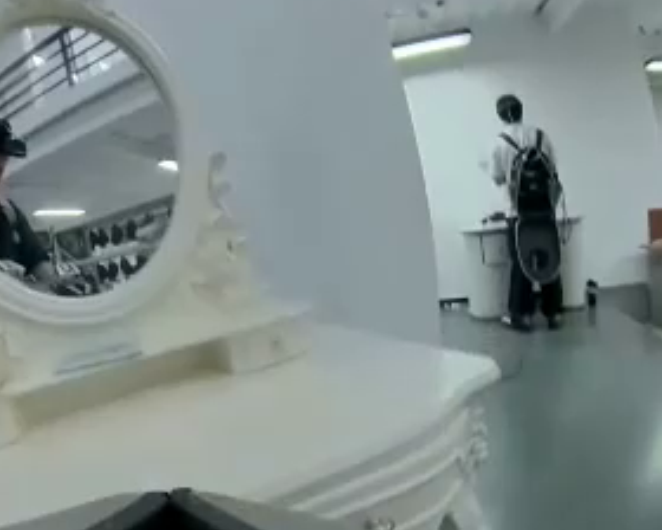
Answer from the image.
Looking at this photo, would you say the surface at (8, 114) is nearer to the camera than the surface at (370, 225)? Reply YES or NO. YES.
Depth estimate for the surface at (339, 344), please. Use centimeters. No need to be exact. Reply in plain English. Depth: 70 cm.
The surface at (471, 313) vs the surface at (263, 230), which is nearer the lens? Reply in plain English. The surface at (263, 230), it seems.
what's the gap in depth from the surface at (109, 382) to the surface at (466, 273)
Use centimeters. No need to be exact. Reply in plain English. The surface at (466, 273) is 317 cm farther back.
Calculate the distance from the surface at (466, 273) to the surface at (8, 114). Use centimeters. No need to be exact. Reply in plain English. About 369 cm apart.
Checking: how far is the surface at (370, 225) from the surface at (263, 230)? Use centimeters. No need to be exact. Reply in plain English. Just about 27 cm.
